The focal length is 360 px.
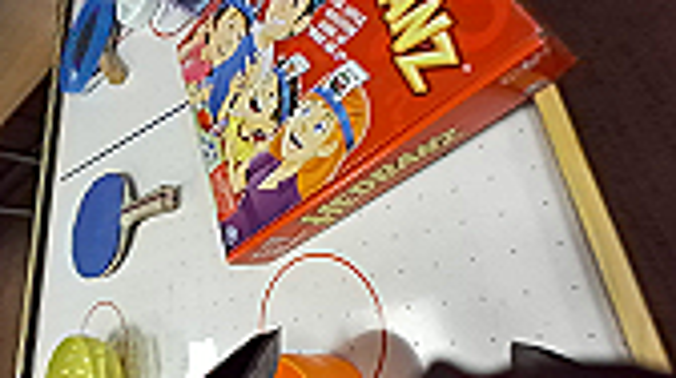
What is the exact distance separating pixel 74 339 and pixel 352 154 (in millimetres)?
400

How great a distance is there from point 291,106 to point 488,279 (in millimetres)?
186

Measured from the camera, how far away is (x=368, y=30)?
0.250 metres

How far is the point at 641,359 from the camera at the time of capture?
0.163m

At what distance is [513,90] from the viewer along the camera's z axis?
209 mm

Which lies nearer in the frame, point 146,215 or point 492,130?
point 492,130

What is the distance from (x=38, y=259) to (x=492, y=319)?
71.0 centimetres

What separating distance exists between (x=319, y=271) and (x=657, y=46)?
992 millimetres

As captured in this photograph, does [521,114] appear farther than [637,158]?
No

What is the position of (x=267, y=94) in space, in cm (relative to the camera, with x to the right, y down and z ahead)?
(-5.8, -7.9, 30.2)

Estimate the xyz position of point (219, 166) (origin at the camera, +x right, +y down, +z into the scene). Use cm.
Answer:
(-10.6, -2.0, 32.8)

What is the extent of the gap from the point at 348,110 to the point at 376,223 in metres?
0.091

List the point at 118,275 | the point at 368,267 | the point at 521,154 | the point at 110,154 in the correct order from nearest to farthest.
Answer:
1. the point at 521,154
2. the point at 368,267
3. the point at 118,275
4. the point at 110,154

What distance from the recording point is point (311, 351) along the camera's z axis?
0.296 meters

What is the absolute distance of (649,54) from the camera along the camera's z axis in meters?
0.832

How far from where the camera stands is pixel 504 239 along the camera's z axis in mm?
231

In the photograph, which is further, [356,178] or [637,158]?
[637,158]

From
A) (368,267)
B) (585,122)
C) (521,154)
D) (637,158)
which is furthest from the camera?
(585,122)

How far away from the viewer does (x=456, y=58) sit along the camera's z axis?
0.207 metres

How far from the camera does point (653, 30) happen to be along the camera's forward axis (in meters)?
0.837

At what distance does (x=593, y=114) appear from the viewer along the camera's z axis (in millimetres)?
869

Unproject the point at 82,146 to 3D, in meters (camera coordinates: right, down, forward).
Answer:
(-0.439, -0.073, 0.625)

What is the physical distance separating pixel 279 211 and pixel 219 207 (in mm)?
76
